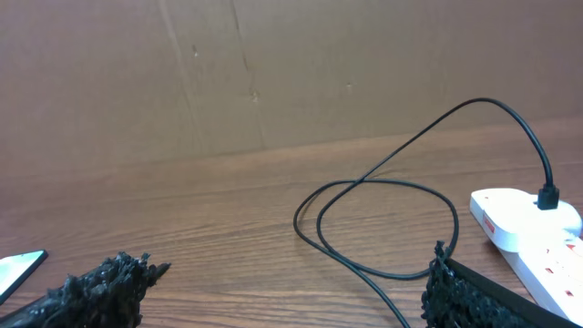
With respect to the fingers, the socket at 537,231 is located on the right.
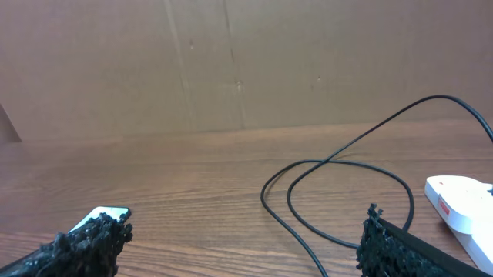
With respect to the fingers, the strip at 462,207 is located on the right.
